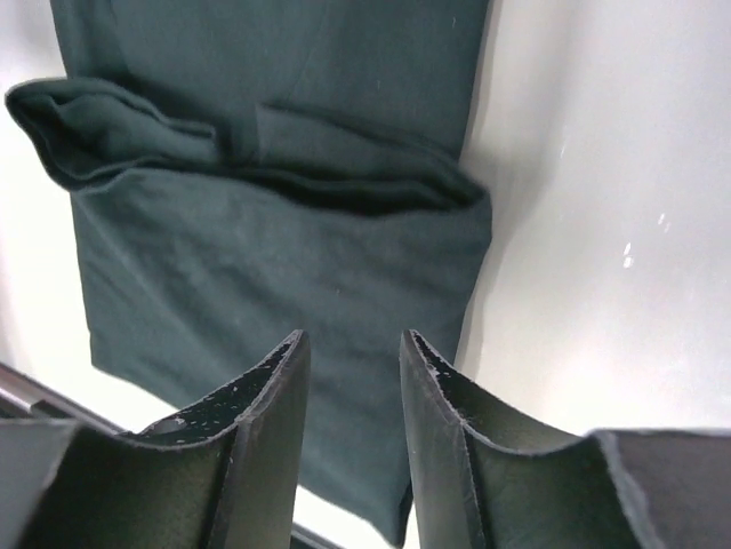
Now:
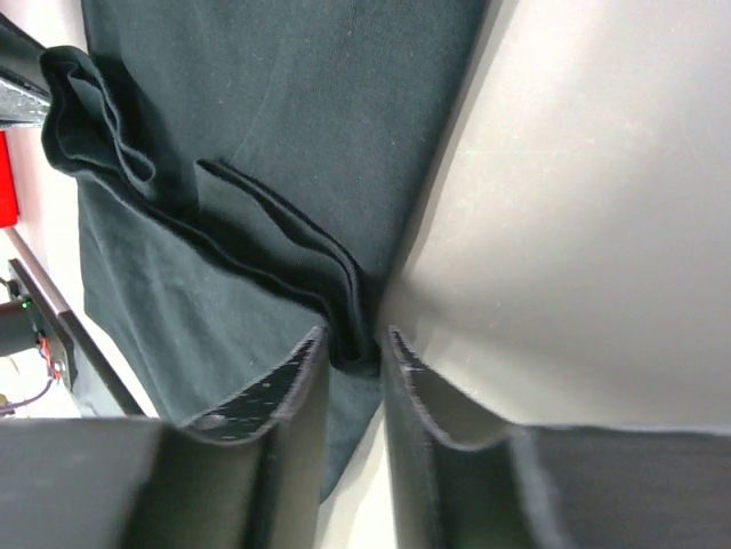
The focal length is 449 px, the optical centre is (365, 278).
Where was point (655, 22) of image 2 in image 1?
out of view
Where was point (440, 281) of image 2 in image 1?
[509, 131]
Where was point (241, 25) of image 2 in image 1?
out of view
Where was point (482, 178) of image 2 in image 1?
[529, 29]
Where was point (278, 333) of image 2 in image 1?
[361, 248]
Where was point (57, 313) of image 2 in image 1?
[29, 406]
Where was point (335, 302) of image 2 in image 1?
[420, 186]
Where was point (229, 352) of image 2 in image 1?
[302, 303]
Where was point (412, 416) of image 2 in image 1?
on the gripper
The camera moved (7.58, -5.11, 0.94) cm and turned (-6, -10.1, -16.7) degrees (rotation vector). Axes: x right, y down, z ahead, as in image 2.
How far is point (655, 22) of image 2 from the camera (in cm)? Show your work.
In image 1: out of view, so can't triangulate
Depth by eye ≈ 9.0 cm
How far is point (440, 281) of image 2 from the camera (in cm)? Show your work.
In image 1: (509, 131)
Lens distortion: small
Corrected for the turn = (509, 131) rotated by (6, 10.1, 16.7) degrees = (659, 129)
Disparity in x = 659 - 440 = 219 px
Pixels from centre = 659 - 365 = 294 px
Depth = (focal length · move right - pixels from centre · move ahead) / disparity = (449 · 7.58 - 294 · 0.94) / 219 = (3403.42 - 276.36) / 219 = 3127.06 / 219 = 14.3 cm
